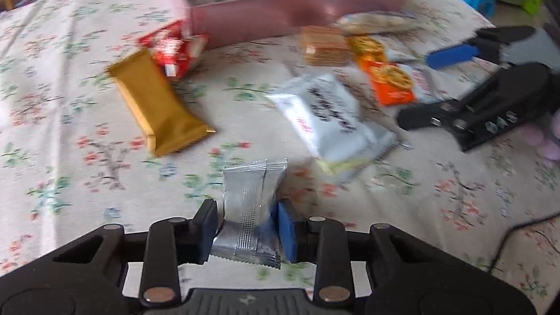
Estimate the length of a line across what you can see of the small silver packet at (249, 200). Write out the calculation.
Actual size ≈ 4.7 cm
Endpoints: (245, 261), (252, 162)
Apparent size = √((252 − 245)² + (261 − 162)²) = 99 px
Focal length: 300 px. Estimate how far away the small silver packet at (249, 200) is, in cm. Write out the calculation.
Distance = focal length × actual size / apparent size = 300 × 4.7 / 99 = 14.2 cm
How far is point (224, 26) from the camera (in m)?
0.239
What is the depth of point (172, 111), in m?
0.197
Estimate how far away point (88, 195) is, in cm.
16.9
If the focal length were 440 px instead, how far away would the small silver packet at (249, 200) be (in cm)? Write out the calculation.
Distance = focal length × actual size / apparent size = 440 × 4.7 / 99 = 20.9 cm
